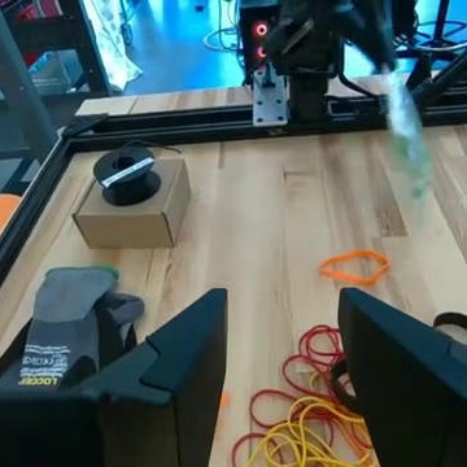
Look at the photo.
Input: Would moving the gripper 0.16 metres in its pointing direction leave it still before the black spool near 135,187? Answer yes or no.
Output: Yes.
Input: Is the gripper more to the left than the black spool near 135,187 is? Answer yes or no.
Output: No.
Input: how much to nudge the hand left or right for the small cardboard box near 140,226
Use m.
Output: Left 0.129 metres.
Input: How far in the gripper's pointing direction does the small cardboard box near 140,226 lie beyond the fingertips in m?
Output: 0.336 metres.
